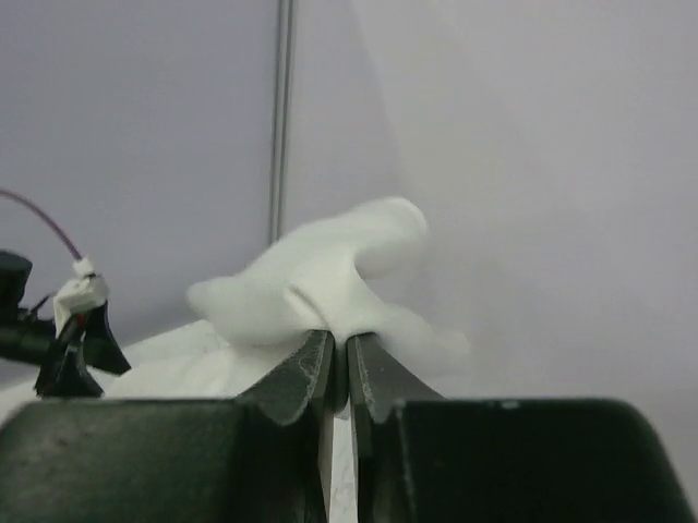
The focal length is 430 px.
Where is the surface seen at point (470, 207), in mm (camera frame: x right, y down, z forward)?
(186, -83, 640)

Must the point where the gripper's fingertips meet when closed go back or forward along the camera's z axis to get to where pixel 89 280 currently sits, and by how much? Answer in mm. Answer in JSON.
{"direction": "forward", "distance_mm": 355}

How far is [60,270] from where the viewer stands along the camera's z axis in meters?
0.81

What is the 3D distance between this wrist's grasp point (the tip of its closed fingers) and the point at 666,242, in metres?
0.47

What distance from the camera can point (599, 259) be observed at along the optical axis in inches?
20.40

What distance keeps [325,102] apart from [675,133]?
1.901 feet

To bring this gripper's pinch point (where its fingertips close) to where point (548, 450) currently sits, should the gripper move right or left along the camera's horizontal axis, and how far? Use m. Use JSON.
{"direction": "right", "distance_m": 0.017}

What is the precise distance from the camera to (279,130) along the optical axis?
95.9cm

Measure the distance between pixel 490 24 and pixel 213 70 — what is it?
52.4cm

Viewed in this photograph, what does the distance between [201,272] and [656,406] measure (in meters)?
0.91

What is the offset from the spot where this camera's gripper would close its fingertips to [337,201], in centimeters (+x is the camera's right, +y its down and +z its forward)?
(-1.8, -14.8, 73.5)

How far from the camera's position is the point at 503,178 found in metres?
0.59

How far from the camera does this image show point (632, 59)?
44.0 cm

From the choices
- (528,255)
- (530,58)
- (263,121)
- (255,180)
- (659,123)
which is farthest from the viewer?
(255,180)

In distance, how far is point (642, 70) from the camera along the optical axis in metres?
0.43

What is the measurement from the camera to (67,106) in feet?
2.28

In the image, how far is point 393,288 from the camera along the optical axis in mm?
825

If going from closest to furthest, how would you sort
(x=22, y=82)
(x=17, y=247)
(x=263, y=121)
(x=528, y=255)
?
(x=528, y=255), (x=22, y=82), (x=17, y=247), (x=263, y=121)

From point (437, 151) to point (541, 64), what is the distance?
0.622 feet

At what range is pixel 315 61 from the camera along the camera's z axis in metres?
0.82

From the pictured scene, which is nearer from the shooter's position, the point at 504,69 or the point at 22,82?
the point at 504,69

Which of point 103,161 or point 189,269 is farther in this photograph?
point 189,269

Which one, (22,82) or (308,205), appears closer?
(22,82)

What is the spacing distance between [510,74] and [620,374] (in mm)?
406

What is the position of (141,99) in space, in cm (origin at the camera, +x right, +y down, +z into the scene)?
(-37.1, -29.3, 76.1)

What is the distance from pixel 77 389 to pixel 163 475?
0.58 metres

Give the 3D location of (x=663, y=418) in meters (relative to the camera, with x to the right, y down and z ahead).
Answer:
(0.384, 0.190, 0.511)
